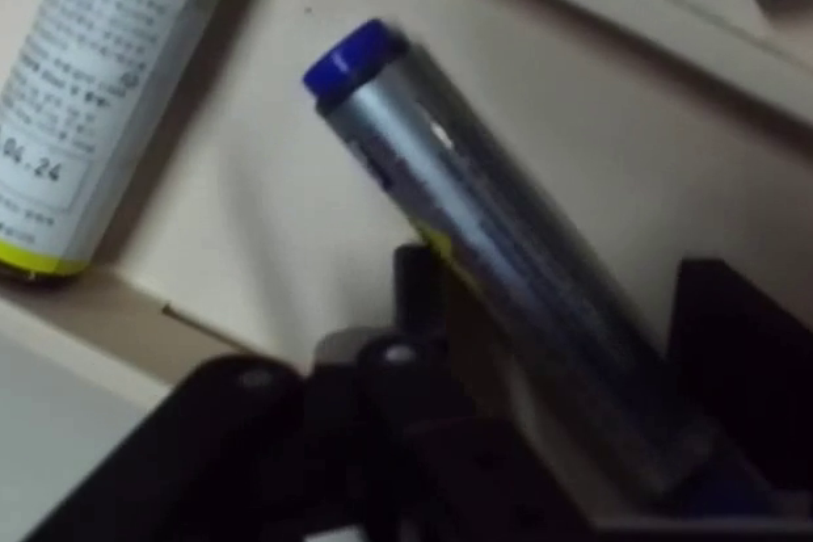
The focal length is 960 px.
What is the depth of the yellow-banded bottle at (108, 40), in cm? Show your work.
Actual size ≈ 2.3 cm
Edge pixels: (38, 7), (181, 75)
Apparent size = √((181 − 38)² + (75 − 7)²) = 158 px
Depth = focal length × actual size ÷ apparent size = 960 × 2.3 ÷ 158 = 14.0 cm
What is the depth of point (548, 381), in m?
0.16
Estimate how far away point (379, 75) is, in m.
0.15
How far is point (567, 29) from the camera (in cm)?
15.8
